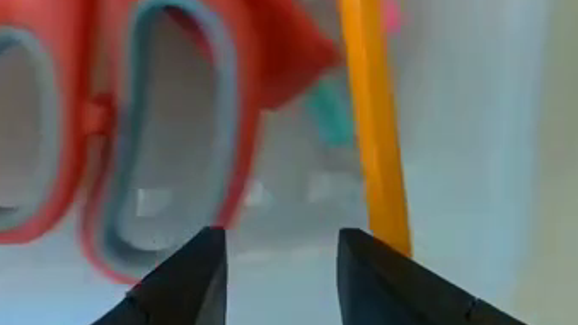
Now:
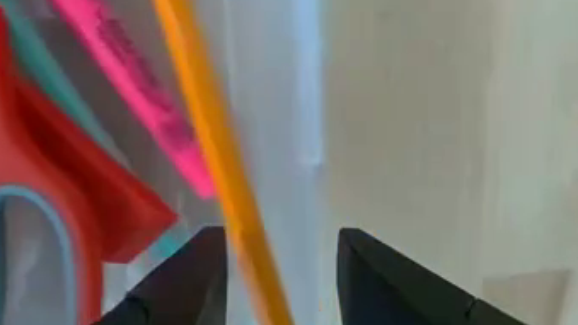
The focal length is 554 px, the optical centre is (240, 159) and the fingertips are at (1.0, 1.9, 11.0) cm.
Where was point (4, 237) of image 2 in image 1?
[150, 55]
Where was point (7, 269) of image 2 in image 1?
[150, 93]
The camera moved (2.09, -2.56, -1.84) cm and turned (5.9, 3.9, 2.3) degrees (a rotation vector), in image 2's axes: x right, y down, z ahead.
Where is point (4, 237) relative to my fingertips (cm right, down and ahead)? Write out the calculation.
Match in image 1: (150, 55)
Lens distortion: small
Corrected for the turn = (150, 55) rotated by (-5.9, -3.9, -2.3) degrees = (109, 117)
Shift in y = 117 − 237 = -120 px
Pixels from centre = 117 − 159 = -42 px
Depth = (focal length × move down − pixels from centre × move ahead) ÷ shift = (554 × (-2.56) − (-42) × (-1.84)) ÷ (-120) = (-1418.24 − 77.28) ÷ (-120) = -1495.52 ÷ (-120) = 12.5 cm
Right of the camera = (x − centre x) × depth ÷ focal length = (4 − 240) × 12.5 ÷ 554 = -5.3 cm
Down from the camera = (y − centre y) × depth ÷ focal length = (237 − 159) × 12.5 ÷ 554 = 1.8 cm
Offset = (right, down, depth) − fingertips = (-5.3, 1.8, 12.5) − (1.0, 1.9, 11.0) = (-6.3, -0.1, 1.5) cm
Would the fingertips close on that exact spot? no
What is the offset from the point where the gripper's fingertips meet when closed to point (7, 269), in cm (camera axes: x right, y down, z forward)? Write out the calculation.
Match in image 1: (150, 93)
Lens distortion: small
Corrected for the turn = (150, 93) rotated by (-5.9, -3.9, -2.3) degrees = (110, 154)
Shift in y = 154 − 269 = -115 px
Pixels from centre = 154 − 159 = -5 px
Depth = (focal length × move down − pixels from centre × move ahead) ÷ shift = (554 × (-2.56) − (-5) × (-1.84)) ÷ (-115) = (-1418.24 − 9.2) ÷ (-115) = -1427.44 ÷ (-115) = 12.4 cm
Right of the camera = (x − centre x) × depth ÷ focal length = (7 − 240) × 12.4 ÷ 554 = -5.2 cm
Down from the camera = (y − centre y) × depth ÷ focal length = (269 − 159) × 12.4 ÷ 554 = 2.5 cm
Offset = (right, down, depth) − fingertips = (-5.2, 2.5, 12.4) − (1.0, 1.9, 11.0) = (-6.2, 0.6, 1.4) cm
Would the fingertips close on that exact spot? no
